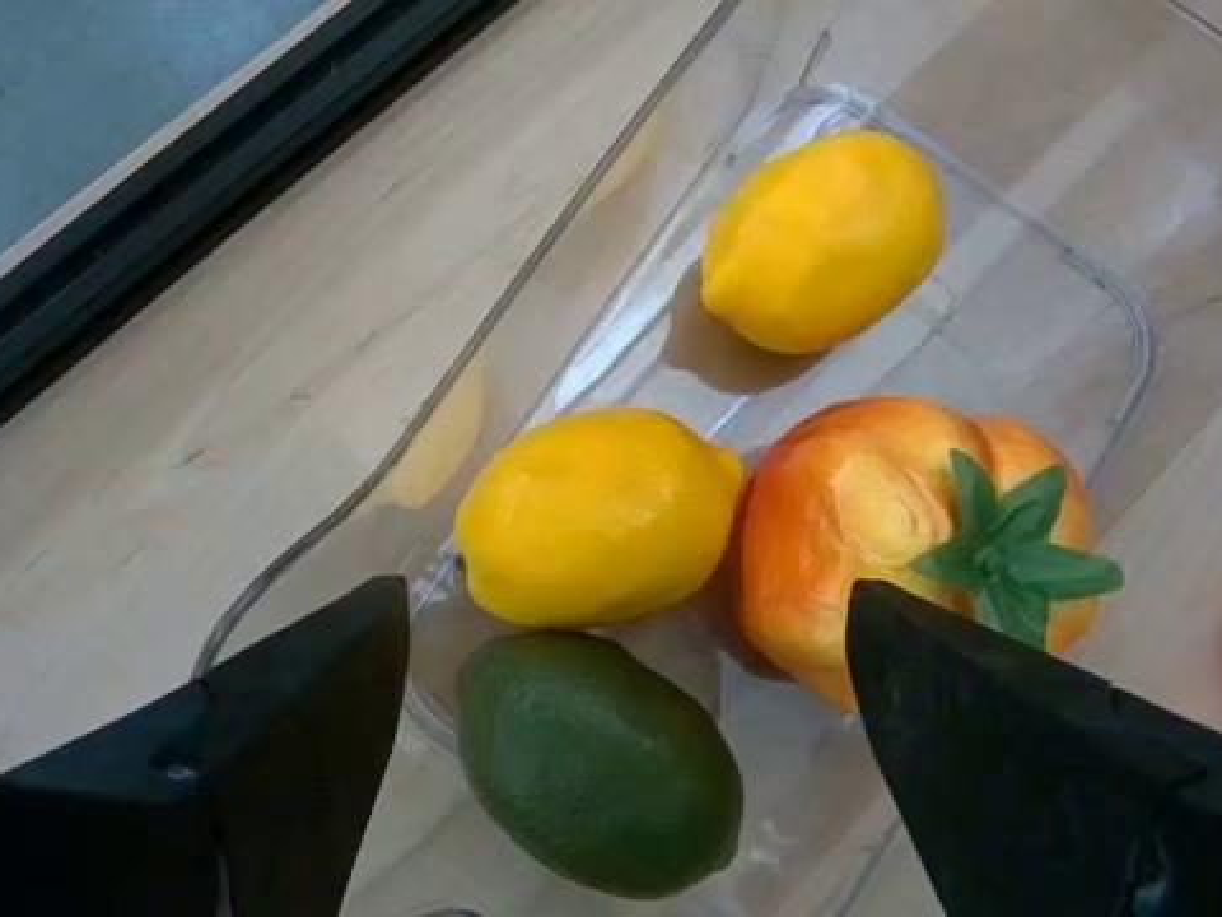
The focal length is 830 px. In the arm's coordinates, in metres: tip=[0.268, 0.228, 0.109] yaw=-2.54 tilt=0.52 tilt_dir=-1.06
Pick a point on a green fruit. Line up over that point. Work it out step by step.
Green fruit: pixel (602, 778)
Where the gripper would land: (591, 608)
Gap right in the picture: about 0.003 m
Gap up in the picture: about -0.038 m
Picture right, in the arm's axes = (cos(yaw), sin(yaw)) = (cos(-2.54), sin(-2.54)) = (-0.824, -0.566)
Picture up, in the arm's axes = (-sin(yaw), cos(yaw)) = (0.566, -0.824)
Move = gap right * picture right + gap up * picture up = 0.003 * (-0.824, -0.566) + (-0.038) * (0.566, -0.824) = (-0.024, 0.030) m
Target = tip + move = (0.268, 0.228) + (-0.024, 0.030) = (0.244, 0.258) m
Length of the move = sqrt((-0.024)^2 + 0.030^2) = 0.038 m
Lined up to begin with (within 0.02 m)? 0.038 >= 0.02, so no
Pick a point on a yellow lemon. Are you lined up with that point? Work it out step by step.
Yellow lemon: pixel (823, 240)
Where the gripper would land: (591, 608)
Gap right in the picture: about 0.056 m
Gap up in the picture: about 0.087 m
Picture right, in the arm's axes = (cos(yaw), sin(yaw)) = (cos(-2.54), sin(-2.54)) = (-0.824, -0.566)
Picture up, in the arm's axes = (-sin(yaw), cos(yaw)) = (0.566, -0.824)
Move = gap right * picture right + gap up * picture up = 0.056 * (-0.824, -0.566) + 0.087 * (0.566, -0.824) = (0.003, -0.103) m
Target = tip + move = (0.268, 0.228) + (0.003, -0.103) = (0.271, 0.125) m
Length of the move = sqrt(0.003^2 + (-0.103)^2) = 0.103 m
Lined up (within 0.02 m)? 0.103 >= 0.02, so no
